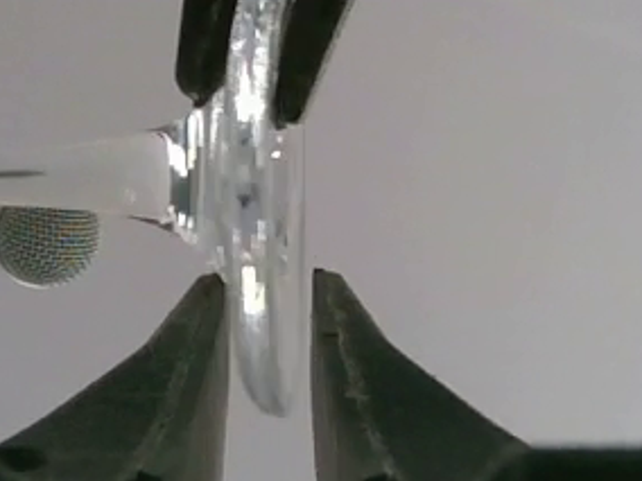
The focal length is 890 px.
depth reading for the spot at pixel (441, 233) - 29 inches
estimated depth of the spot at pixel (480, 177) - 30 inches
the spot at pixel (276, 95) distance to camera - 5 inches
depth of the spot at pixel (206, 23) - 5 inches
